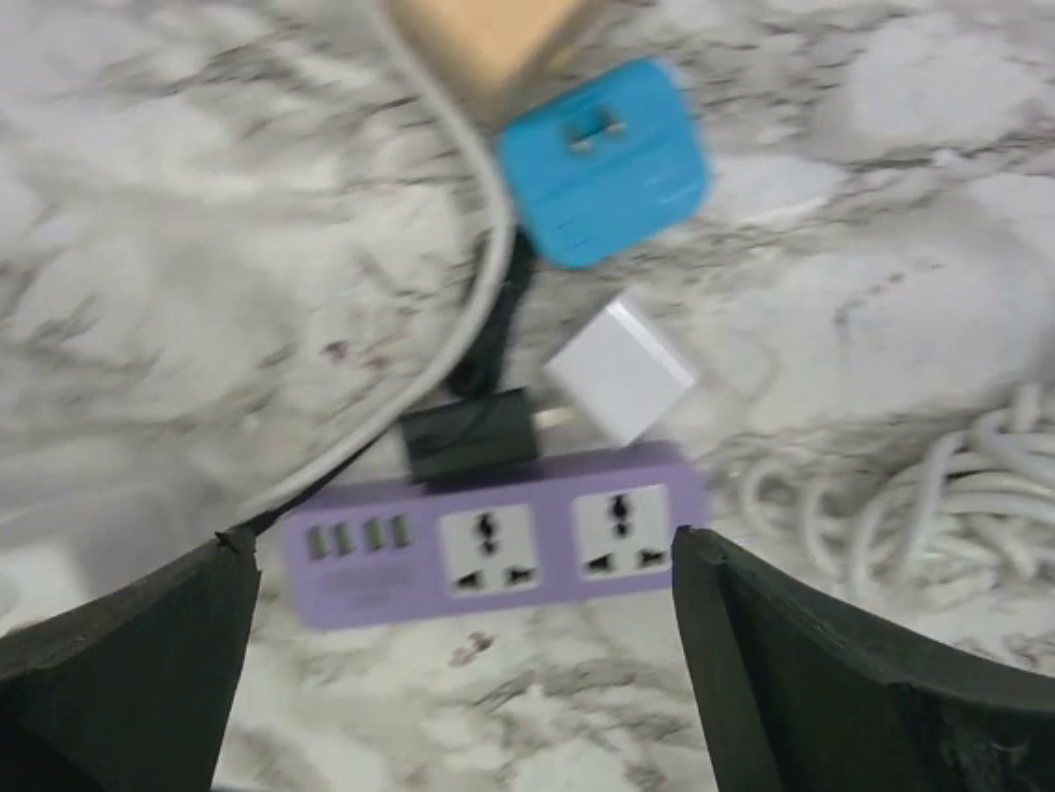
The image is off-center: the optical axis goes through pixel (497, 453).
<question>With the camera at the origin and axes x right, y up, z forward, what are the coordinates of the purple power strip in metres?</question>
<answer>(0.030, -0.027, 0.270)</answer>
<question>Where is the white charger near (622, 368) located with respect to the camera? Answer as x, y, z in metres, with axes x right, y up, z forward.</question>
<answer>(0.044, 0.030, 0.258)</answer>
<question>How is the marble positioned relative to the camera? Give its x, y, z in metres, where the axes are x right, y up, z forward.</question>
<answer>(-0.118, 0.086, 0.275)</answer>
